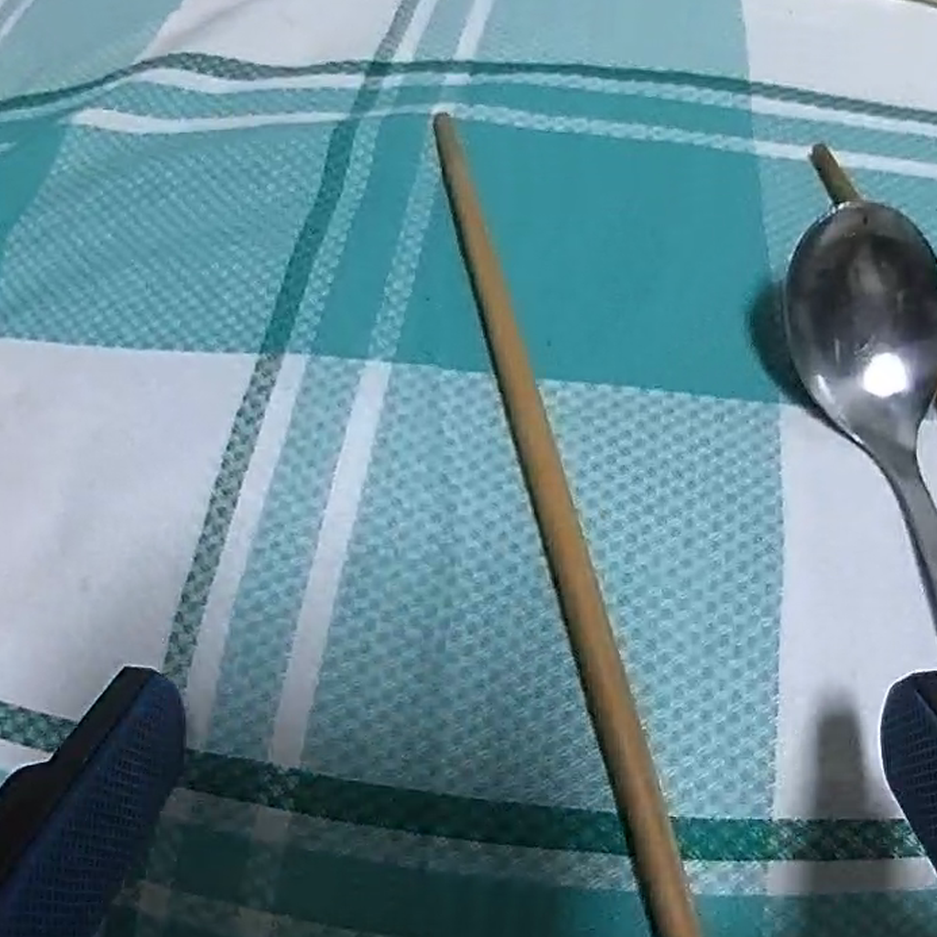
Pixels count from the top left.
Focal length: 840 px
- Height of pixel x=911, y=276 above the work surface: 2.1 cm.
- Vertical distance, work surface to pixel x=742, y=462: 0.0 cm.
